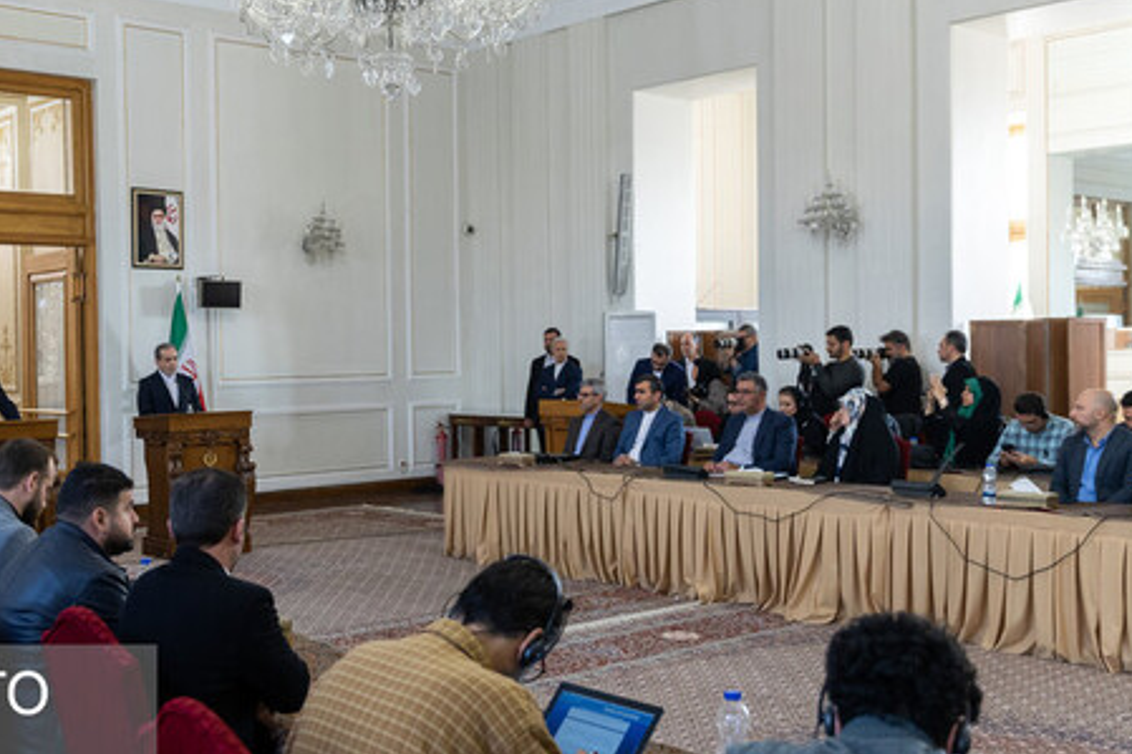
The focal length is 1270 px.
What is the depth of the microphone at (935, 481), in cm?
629.3
